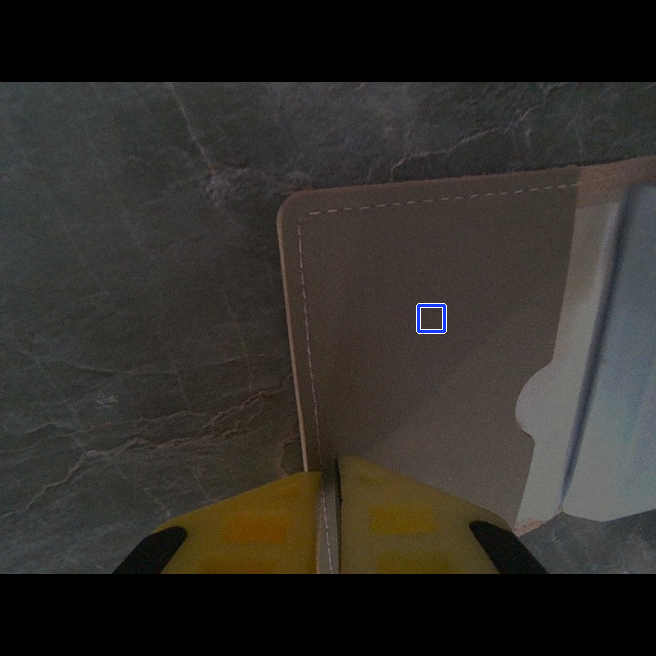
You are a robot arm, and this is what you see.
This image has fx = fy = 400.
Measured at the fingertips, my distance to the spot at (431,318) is 4.4 cm.
